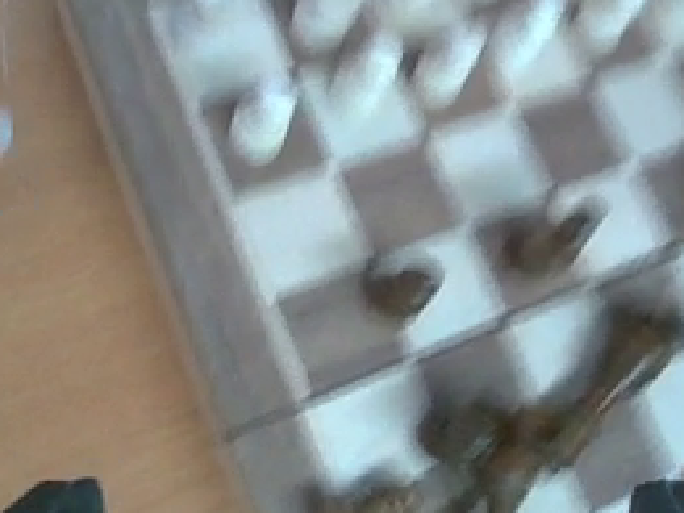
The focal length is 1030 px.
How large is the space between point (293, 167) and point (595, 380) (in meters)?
0.104

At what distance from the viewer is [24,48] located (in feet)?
0.996

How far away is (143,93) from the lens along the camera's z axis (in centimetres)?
28.4

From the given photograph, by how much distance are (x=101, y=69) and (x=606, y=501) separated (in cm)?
18.6

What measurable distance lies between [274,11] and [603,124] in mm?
109

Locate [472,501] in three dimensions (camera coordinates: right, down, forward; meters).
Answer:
(0.035, 0.065, 0.280)

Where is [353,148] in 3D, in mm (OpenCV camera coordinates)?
(3, -31, 297)

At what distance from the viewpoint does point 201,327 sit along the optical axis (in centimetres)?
27.3

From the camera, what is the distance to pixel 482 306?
29.7 centimetres

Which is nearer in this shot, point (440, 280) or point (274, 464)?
point (274, 464)

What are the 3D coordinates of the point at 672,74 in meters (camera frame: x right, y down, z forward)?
(0.109, -0.060, 0.334)

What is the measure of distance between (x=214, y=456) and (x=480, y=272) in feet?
0.299

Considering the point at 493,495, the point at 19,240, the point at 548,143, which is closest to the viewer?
the point at 493,495

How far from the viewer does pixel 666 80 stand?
33.2 cm

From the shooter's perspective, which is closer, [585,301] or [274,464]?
[274,464]

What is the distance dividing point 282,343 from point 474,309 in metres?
0.057

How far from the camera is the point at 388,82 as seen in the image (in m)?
0.302

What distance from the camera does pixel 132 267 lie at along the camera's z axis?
29.8 centimetres

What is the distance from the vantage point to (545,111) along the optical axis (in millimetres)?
317

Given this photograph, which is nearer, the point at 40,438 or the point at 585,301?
the point at 40,438

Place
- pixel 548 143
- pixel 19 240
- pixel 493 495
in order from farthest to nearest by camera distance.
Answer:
pixel 548 143 → pixel 19 240 → pixel 493 495

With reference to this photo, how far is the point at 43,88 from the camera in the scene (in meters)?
0.302

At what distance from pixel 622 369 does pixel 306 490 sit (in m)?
0.093
